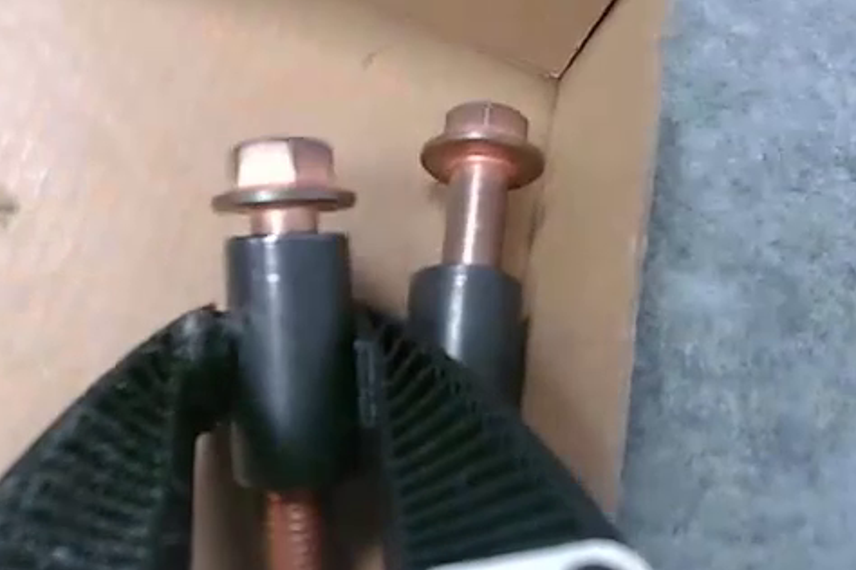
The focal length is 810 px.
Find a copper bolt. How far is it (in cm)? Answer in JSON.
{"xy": [481, 156], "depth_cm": 13.7}
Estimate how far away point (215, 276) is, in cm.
13.8
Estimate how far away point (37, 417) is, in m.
0.13
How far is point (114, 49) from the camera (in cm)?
15.1
